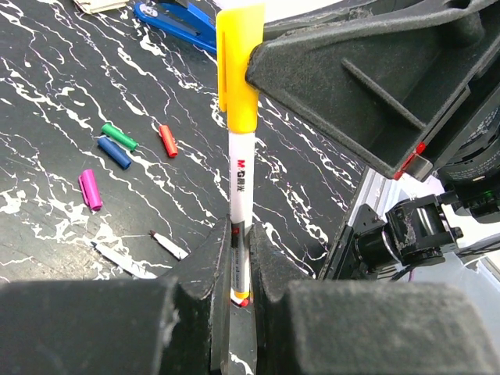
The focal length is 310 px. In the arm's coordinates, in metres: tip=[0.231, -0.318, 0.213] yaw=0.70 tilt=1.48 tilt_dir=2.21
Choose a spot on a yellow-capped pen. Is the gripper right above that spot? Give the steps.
Yellow-capped pen: pixel (240, 25)
Spot straight below the gripper: (133, 307)
Offset right in the image ≈ -0.045 m (as if seen from straight overhead; perspective puts the point's pixel right of the landing spot)
Offset up in the image ≈ 0.022 m
Image right, in the arm's axes = (cos(yaw), sin(yaw)) = (cos(0.70), sin(0.70)) = (0.765, 0.644)
Image up, in the arm's axes = (-sin(yaw), cos(yaw)) = (-0.644, 0.765)
Move = offset right × image right + offset up × image up = -0.045 × (0.765, 0.644) + 0.022 × (-0.644, 0.765) = (-0.049, -0.012) m
New position = tip + move = (0.231, -0.318) + (-0.049, -0.012) = (0.182, -0.330) m
Length of the move = √((-0.049)² + (-0.012)²) = 0.050 m
Lined up (within 0.02 m)? 0.050 ≥ 0.02, so no
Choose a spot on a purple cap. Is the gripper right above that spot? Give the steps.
Purple cap: pixel (92, 201)
Spot straight below the gripper: (133, 307)
Offset right in the image ≈ -0.063 m
Offset up in the image ≈ 0.092 m
Image right, in the arm's axes = (cos(yaw), sin(yaw)) = (cos(0.70), sin(0.70)) = (0.765, 0.644)
Image up, in the arm's axes = (-sin(yaw), cos(yaw)) = (-0.644, 0.765)
Move = offset right × image right + offset up × image up = -0.063 × (0.765, 0.644) + 0.092 × (-0.644, 0.765) = (-0.107, 0.030) m
New position = tip + move = (0.231, -0.318) + (-0.107, 0.030) = (0.124, -0.288) m
Length of the move = √((-0.107)² + 0.030²) = 0.111 m
Lined up (within 0.02 m)? 0.111 ≥ 0.02, so no
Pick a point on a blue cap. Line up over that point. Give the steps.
Blue cap: pixel (112, 148)
Spot straight below the gripper: (133, 307)
Offset right in the image ≈ -0.060 m
Offset up in the image ≈ 0.160 m
Image right, in the arm's axes = (cos(yaw), sin(yaw)) = (cos(0.70), sin(0.70)) = (0.765, 0.644)
Image up, in the arm's axes = (-sin(yaw), cos(yaw)) = (-0.644, 0.765)
Move = offset right × image right + offset up × image up = -0.060 × (0.765, 0.644) + 0.160 × (-0.644, 0.765) = (-0.149, 0.084) m
New position = tip + move = (0.231, -0.318) + (-0.149, 0.084) = (0.082, -0.234) m
Length of the move = √((-0.149)² + 0.084²) = 0.171 m
Lined up to begin with (within 0.02 m)? 0.171 ≥ 0.02, so no
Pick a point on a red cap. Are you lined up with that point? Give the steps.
Red cap: pixel (169, 142)
Spot straight below the gripper: (133, 307)
Offset right in the image ≈ 0.000 m
Offset up in the image ≈ 0.196 m
Image right, in the arm's axes = (cos(yaw), sin(yaw)) = (cos(0.70), sin(0.70)) = (0.765, 0.644)
Image up, in the arm's axes = (-sin(yaw), cos(yaw)) = (-0.644, 0.765)
Move = offset right × image right + offset up × image up = 0.000 × (0.765, 0.644) + 0.196 × (-0.644, 0.765) = (-0.126, 0.150) m
New position = tip + move = (0.231, -0.318) + (-0.126, 0.150) = (0.105, -0.168) m
Length of the move = √((-0.126)² + 0.150²) = 0.196 m
Lined up (within 0.02 m)? 0.196 ≥ 0.02, so no
